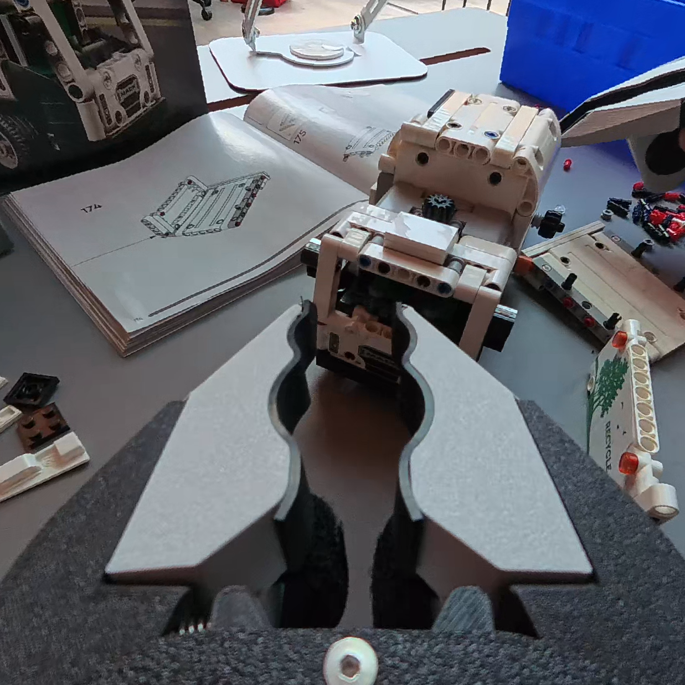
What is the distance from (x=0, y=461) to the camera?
0.189 meters

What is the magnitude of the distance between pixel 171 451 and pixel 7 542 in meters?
0.135

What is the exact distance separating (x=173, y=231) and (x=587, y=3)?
1.356 feet

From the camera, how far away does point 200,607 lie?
0.062 metres

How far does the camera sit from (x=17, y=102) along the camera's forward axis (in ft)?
0.979

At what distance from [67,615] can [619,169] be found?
463 mm

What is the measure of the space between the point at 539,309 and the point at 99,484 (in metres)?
0.246

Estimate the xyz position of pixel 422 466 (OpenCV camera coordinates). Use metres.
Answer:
(0.015, 0.022, 0.079)

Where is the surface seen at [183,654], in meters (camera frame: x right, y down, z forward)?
(-0.018, 0.036, 0.050)

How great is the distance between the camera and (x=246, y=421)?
90mm

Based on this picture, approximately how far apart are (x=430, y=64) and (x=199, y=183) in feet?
1.221

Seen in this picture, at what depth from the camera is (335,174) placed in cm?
33.9

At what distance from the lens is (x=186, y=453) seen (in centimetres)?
8.3

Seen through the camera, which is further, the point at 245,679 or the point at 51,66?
the point at 51,66

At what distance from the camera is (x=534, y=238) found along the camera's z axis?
0.312 m

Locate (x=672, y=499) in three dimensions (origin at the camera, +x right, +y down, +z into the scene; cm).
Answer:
(10.3, 4.9, 13.4)

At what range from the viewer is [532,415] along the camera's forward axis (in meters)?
0.090

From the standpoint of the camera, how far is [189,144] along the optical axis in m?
0.351

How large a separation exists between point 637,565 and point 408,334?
7.2 centimetres
